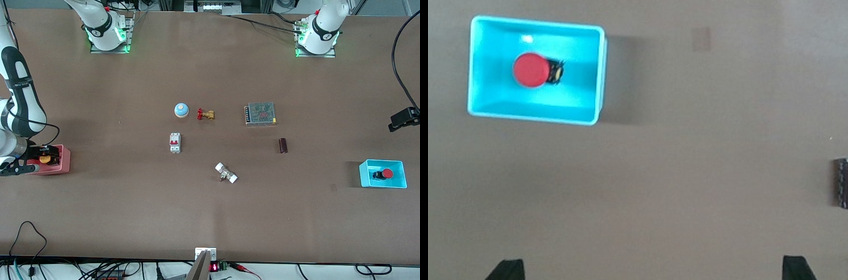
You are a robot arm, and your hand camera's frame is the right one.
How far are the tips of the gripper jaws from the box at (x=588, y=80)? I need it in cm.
The box at (x=588, y=80) lies roughly 41.4 cm from the fingertips.
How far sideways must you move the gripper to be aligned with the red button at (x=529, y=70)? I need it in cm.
The TCP must translate sideways to align with the red button at (x=529, y=70), by 15.6 cm to the left.
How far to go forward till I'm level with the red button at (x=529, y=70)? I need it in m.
The along-axis distance from the fingertips to the red button at (x=529, y=70) works out to 0.310 m.
